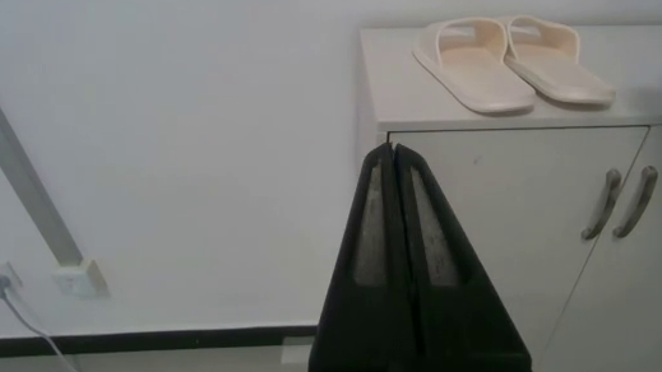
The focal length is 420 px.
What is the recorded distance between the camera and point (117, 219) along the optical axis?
0.725 m

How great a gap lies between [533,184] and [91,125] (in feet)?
1.948

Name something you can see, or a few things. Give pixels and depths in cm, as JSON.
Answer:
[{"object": "handle", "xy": [643, 200], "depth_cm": 37.8}]

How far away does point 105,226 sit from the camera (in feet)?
2.409

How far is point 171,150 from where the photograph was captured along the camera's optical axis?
25.59 inches

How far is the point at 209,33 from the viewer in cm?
55.2

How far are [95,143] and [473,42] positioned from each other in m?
0.549

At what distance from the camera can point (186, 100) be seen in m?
0.603

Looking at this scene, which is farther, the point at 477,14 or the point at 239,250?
the point at 239,250

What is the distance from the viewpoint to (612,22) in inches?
21.92

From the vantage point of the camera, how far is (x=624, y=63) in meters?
0.439

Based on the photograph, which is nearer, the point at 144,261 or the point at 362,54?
the point at 362,54

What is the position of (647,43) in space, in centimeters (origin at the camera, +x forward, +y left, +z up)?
(49.7, -39.9, 18.0)

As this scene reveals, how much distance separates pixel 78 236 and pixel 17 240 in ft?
0.338

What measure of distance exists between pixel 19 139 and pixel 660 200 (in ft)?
2.692

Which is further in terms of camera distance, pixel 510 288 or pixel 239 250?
pixel 239 250

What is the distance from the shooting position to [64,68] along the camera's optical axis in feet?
1.887

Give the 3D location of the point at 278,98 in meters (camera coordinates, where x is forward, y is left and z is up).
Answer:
(0.604, 0.075, 0.125)
